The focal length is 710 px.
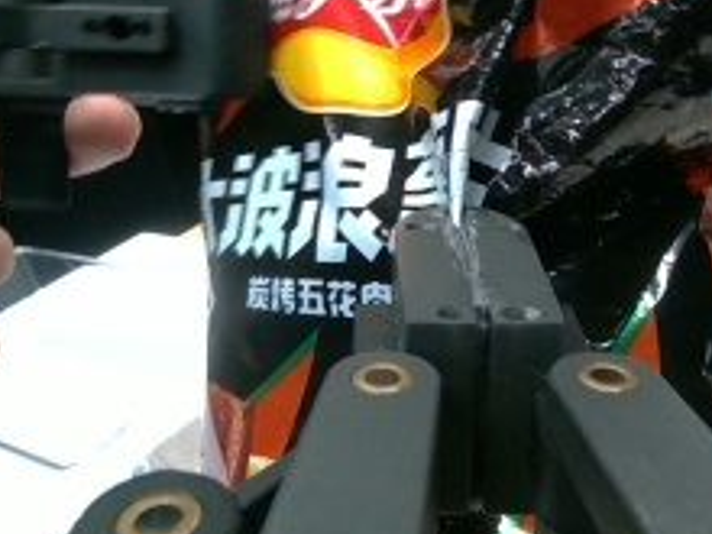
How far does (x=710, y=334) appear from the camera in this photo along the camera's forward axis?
0.132 metres

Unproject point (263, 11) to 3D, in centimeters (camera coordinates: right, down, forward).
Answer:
(-1.8, -5.2, 14.3)

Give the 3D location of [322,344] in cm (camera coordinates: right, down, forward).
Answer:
(-0.7, 1.7, 15.4)

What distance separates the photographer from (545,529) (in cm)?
7.9

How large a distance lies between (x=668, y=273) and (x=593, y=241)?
0.051 ft

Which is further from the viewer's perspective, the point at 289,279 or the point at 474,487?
the point at 289,279

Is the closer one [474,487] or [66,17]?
[474,487]

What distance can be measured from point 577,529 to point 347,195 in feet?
0.293

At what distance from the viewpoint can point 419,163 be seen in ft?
0.466

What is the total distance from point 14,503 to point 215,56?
369 millimetres

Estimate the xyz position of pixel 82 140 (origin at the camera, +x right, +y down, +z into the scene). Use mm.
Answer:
(-68, -32, 182)

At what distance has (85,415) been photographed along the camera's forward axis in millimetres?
481

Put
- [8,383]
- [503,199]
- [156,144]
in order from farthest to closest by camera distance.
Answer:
[156,144] → [8,383] → [503,199]

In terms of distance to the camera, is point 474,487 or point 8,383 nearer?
point 474,487

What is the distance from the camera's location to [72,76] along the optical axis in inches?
5.40

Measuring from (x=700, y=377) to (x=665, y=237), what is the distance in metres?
0.028

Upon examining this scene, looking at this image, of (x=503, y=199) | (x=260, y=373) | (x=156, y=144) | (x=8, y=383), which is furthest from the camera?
(x=156, y=144)

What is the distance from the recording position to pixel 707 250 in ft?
0.439

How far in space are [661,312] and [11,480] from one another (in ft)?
1.367

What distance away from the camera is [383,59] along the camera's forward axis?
14.6cm

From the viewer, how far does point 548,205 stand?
135 millimetres

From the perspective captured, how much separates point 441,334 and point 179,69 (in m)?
0.082

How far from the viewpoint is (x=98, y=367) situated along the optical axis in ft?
1.753
